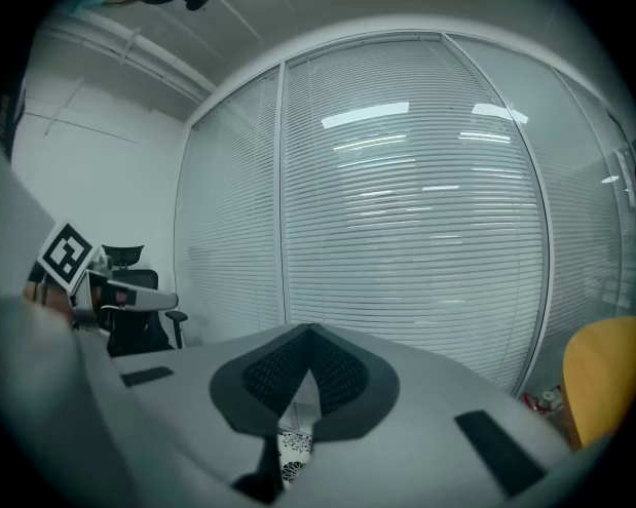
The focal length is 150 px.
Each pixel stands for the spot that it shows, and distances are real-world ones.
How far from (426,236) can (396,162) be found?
28.0cm

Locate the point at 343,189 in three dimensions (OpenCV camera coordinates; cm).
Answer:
(9.5, -23.8, 54.0)

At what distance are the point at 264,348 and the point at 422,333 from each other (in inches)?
22.18

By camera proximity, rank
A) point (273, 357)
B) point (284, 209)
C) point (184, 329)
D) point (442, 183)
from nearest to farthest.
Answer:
point (273, 357) < point (442, 183) < point (284, 209) < point (184, 329)

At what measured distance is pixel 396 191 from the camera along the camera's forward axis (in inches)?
18.71

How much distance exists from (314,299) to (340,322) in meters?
0.129

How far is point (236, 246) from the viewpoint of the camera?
2.386ft

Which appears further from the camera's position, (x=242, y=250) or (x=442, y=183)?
(x=242, y=250)

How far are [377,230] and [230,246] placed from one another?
0.702 m

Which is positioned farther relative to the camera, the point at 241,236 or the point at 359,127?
the point at 241,236

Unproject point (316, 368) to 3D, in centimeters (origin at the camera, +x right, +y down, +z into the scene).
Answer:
(0.0, 8.0, 9.4)

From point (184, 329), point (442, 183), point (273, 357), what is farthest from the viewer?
point (184, 329)

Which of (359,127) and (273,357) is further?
(359,127)

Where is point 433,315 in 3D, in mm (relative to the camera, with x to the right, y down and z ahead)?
(376, 202, 422)

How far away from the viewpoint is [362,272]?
1.689ft

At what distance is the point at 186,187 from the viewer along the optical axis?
97.3 centimetres

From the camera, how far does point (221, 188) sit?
79.1 cm

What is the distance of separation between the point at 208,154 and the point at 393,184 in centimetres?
124.1

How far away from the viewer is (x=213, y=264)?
0.802 metres

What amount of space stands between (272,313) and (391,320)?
1.576 feet

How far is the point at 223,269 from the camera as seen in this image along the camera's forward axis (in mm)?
765

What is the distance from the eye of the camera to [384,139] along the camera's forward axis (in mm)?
482

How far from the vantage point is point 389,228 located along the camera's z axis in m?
0.484
